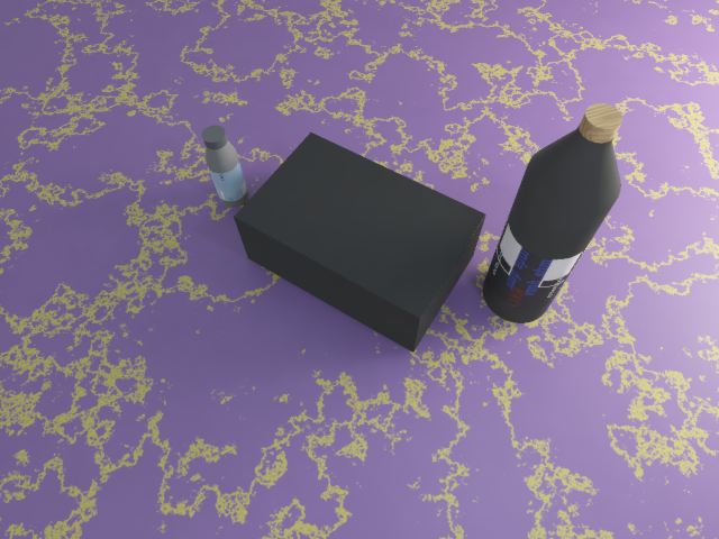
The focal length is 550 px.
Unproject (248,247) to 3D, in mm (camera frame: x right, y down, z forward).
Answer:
(-145, -29, 721)

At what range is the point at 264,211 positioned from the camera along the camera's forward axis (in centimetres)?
67.4

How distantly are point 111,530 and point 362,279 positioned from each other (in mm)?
379

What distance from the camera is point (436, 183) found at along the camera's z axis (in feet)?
2.69

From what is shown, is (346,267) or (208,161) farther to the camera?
(208,161)

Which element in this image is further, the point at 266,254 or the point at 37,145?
the point at 37,145

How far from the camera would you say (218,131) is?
70.2 cm

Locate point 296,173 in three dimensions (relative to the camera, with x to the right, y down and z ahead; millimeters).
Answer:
(-81, -123, 704)

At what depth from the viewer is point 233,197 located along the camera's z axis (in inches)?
30.69

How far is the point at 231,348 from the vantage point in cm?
68.9

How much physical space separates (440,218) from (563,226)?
6.89 inches

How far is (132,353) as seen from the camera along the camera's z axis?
687 mm

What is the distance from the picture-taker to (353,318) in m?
0.71

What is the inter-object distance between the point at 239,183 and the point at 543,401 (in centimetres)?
48.7

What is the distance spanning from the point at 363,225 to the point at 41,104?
0.63 metres

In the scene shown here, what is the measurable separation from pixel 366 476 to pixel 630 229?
49.7 cm

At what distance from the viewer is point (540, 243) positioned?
0.55 m

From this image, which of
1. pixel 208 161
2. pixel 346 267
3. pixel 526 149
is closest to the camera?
pixel 346 267

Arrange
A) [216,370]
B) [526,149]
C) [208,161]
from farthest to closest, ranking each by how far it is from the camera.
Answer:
[526,149]
[208,161]
[216,370]

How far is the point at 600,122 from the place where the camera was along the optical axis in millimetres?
452

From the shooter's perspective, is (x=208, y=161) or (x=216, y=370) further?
(x=208, y=161)

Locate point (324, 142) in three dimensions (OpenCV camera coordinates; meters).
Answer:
(-0.047, -0.169, 0.731)

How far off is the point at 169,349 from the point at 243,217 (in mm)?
191
